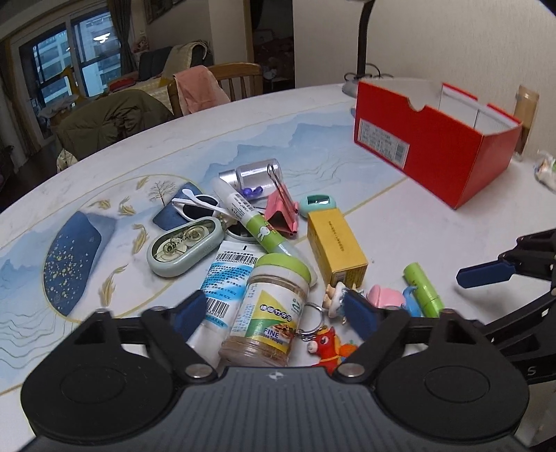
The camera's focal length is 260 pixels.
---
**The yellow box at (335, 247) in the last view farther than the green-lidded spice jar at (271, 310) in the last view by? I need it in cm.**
4.9 centimeters

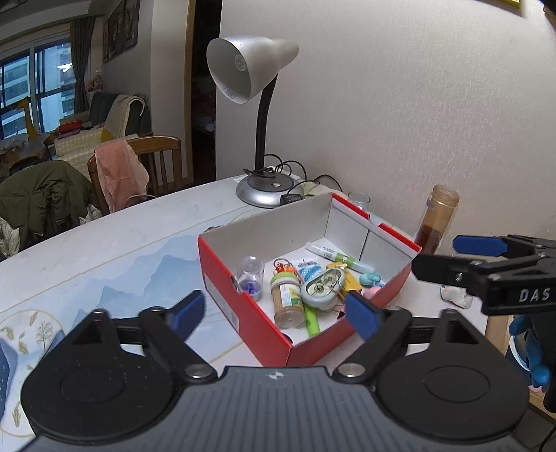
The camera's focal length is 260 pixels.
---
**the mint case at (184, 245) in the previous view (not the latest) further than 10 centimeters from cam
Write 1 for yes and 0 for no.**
1

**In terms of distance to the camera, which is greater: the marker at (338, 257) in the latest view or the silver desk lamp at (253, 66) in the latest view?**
The marker

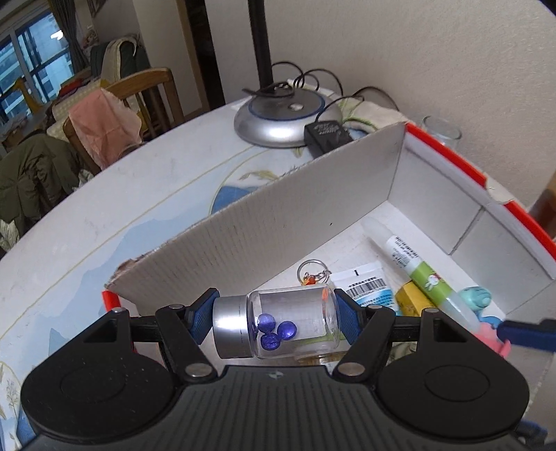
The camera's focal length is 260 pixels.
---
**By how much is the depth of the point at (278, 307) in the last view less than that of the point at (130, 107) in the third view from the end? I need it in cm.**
80.3 centimeters

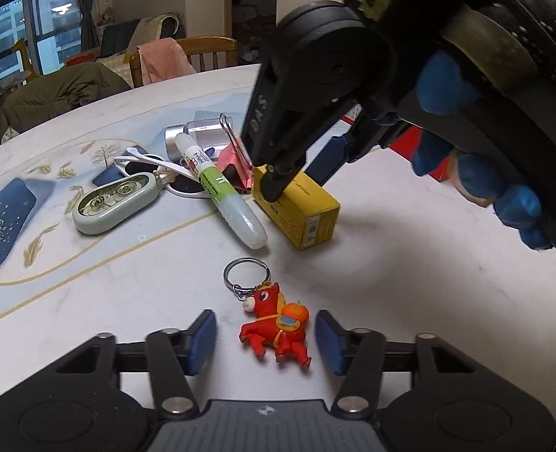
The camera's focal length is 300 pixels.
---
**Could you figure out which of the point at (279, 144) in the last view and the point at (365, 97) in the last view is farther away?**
The point at (279, 144) in the last view

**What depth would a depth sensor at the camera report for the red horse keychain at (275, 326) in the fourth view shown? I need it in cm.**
15.0 centimeters

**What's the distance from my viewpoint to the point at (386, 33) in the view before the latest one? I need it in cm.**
35.0 centimeters

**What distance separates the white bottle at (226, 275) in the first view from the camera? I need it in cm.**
20.3 centimeters

